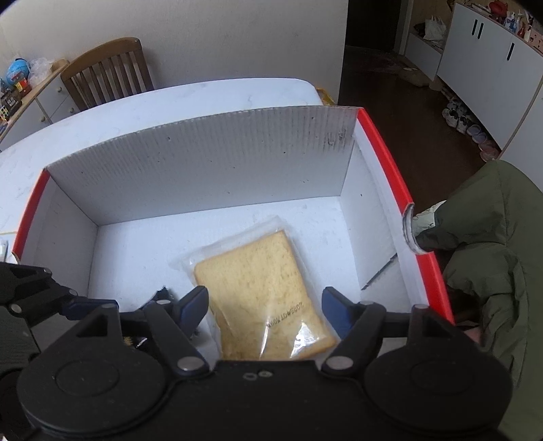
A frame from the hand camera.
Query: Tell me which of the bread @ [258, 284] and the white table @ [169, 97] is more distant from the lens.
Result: The white table.
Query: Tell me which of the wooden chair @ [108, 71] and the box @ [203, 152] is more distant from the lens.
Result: The wooden chair.
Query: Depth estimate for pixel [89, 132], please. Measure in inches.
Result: 13.8 inches.
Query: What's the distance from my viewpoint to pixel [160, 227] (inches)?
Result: 9.4 inches.
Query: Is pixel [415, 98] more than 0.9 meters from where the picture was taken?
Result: Yes.
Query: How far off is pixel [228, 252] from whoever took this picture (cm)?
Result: 19.5 centimeters.
